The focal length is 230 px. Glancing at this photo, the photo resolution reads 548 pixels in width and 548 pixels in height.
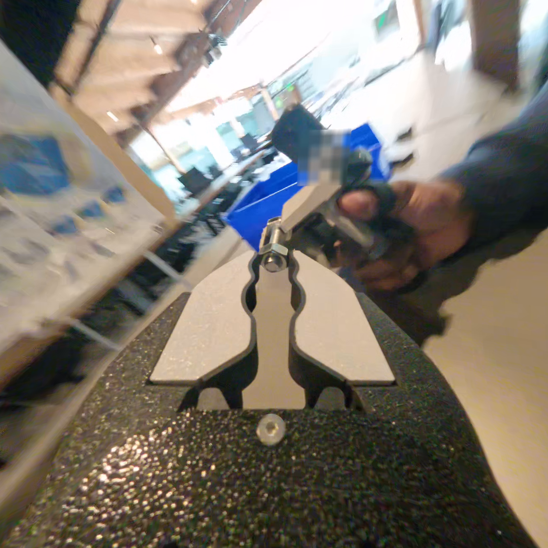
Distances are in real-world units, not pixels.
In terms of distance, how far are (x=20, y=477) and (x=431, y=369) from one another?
1.908 ft

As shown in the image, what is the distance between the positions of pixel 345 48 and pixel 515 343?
658.1cm

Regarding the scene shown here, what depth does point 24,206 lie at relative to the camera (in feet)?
0.933

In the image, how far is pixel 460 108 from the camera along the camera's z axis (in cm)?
53.9

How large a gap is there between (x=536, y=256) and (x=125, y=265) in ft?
1.519

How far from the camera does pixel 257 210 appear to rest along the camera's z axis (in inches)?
16.27

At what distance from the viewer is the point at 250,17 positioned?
15.325ft

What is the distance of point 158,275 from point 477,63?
8.468 ft

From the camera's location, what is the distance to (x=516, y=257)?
19.8 cm

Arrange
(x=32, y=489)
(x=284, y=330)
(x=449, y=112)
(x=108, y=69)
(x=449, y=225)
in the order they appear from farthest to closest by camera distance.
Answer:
(x=108, y=69) → (x=449, y=112) → (x=32, y=489) → (x=284, y=330) → (x=449, y=225)

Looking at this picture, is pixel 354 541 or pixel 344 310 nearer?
pixel 354 541

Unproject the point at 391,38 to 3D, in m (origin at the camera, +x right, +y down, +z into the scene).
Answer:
(2.246, -4.522, 4.407)

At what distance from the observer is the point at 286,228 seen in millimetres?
137

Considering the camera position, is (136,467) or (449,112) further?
(449,112)

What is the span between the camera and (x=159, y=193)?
0.415m

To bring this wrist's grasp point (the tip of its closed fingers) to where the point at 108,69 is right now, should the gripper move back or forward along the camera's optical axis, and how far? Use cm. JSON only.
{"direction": "forward", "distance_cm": 416.8}

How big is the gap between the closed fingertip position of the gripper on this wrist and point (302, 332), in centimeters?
7.4

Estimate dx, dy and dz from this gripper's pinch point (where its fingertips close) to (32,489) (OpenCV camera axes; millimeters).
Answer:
(-322, 300, 165)

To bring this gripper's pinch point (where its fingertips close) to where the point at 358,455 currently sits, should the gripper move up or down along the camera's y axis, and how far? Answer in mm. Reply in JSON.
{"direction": "down", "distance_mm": 47}

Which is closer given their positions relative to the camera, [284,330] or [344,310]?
[344,310]

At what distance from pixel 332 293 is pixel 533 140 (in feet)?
0.804

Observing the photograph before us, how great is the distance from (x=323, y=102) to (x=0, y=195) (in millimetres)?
6020

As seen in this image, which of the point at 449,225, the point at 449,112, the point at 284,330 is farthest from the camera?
the point at 449,112

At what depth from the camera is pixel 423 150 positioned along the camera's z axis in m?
0.461

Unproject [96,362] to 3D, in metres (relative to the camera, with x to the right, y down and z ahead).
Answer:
(-2.057, 1.022, 2.661)

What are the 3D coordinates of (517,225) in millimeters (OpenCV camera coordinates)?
(228, -45, 216)

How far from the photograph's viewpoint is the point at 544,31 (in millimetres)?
1196
